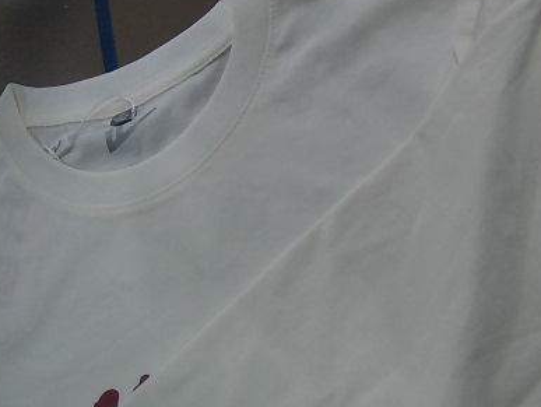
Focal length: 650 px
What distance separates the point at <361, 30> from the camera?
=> About 32 cm
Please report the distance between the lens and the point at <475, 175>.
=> About 28 cm
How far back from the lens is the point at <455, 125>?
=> About 29 cm
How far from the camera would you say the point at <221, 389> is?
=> About 32 cm
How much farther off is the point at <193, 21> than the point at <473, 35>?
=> About 7 cm
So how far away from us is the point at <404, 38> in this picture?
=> About 31 cm
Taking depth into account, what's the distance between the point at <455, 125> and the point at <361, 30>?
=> About 7 cm
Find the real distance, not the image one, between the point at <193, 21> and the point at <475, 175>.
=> About 18 cm
